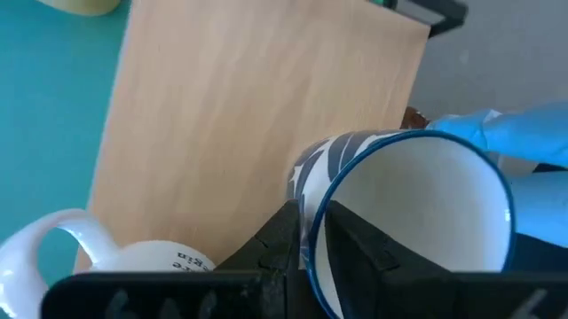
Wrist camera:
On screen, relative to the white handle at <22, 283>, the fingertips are higher.
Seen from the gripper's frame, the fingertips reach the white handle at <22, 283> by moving 11 centimeters to the left, 3 centimeters down and 1 centimeter back.
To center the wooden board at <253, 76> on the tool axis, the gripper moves 3 centimeters to the left and 4 centimeters up.
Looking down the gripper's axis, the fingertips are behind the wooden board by 10 centimeters.
